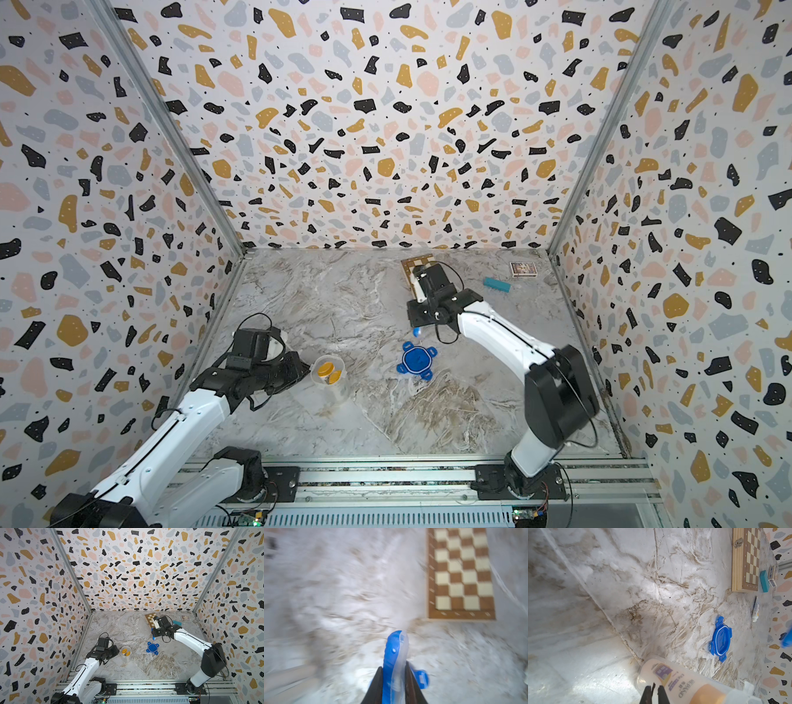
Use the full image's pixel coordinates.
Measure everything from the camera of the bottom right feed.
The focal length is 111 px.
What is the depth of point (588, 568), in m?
0.137
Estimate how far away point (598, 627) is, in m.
0.147
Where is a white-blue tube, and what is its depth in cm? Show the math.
Location: (756, 608)
Edges: (755, 622), (756, 596)
Span in pixels = √((756 − 755)² + (622 − 596)²) = 26 px
Real span ≈ 10.4 cm
Depth = focal length × real span ÷ span in pixels = 111 × 10.4 ÷ 26 = 44.4 cm
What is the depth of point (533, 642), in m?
0.116
